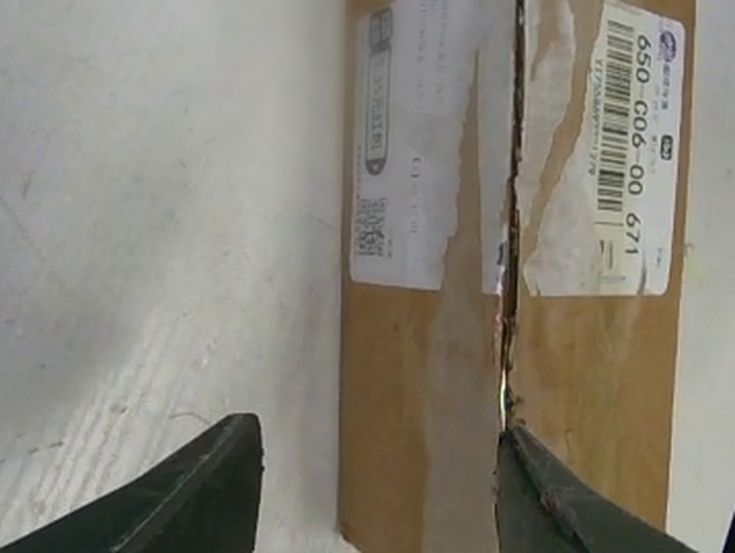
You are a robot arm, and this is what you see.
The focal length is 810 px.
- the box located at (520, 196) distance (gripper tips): 7.6 cm
